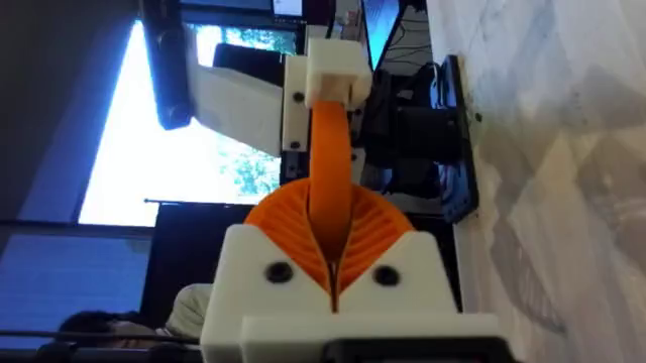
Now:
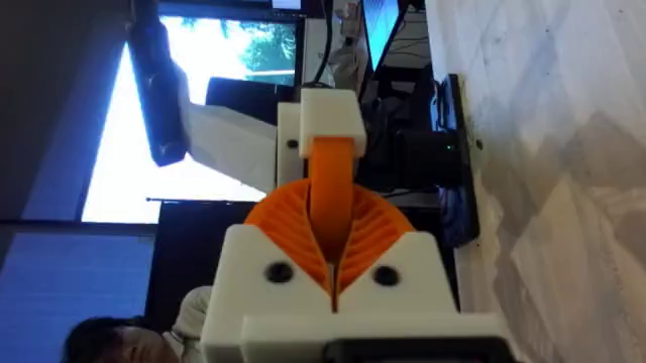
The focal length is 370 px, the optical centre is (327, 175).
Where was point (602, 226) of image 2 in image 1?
[599, 170]
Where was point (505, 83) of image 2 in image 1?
[503, 53]
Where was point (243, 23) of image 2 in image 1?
[244, 34]
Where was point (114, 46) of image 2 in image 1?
[118, 46]
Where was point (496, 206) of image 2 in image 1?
[494, 174]
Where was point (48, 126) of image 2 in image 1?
[49, 127]
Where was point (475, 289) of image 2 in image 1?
[474, 262]
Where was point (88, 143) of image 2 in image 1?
[87, 145]
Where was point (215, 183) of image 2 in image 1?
[214, 185]
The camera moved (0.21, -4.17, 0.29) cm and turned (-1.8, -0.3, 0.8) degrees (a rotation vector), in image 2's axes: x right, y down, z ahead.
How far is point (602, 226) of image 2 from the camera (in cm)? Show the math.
Match in image 1: (599, 170)
Lens distortion: small
Corrected for the turn = (599, 170) rotated by (1.8, 0.3, -0.8) degrees = (602, 154)
Shift in y = 154 - 226 = -72 px
Pixels from centre = 154 - 175 = -21 px
Depth = (focal length · move down - pixels from centre · move ahead) / shift = (370 · (-4.17) - (-21) · 0.29) / (-72) = (-1542.9 - (-6.09)) / (-72) = -1536.81 / (-72) = 21.3 cm
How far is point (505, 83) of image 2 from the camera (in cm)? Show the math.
Match in image 1: (503, 53)
Lens distortion: small
Corrected for the turn = (503, 53) rotated by (1.8, 0.3, -0.8) degrees = (506, 37)
Shift in y = 37 - 83 = -46 px
Pixels from centre = 37 - 175 = -138 px
Depth = (focal length · move down - pixels from centre · move ahead) / shift = (370 · (-4.17) - (-138) · 0.29) / (-46) = (-1542.9 - (-40.02)) / (-46) = -1502.88 / (-46) = 32.7 cm
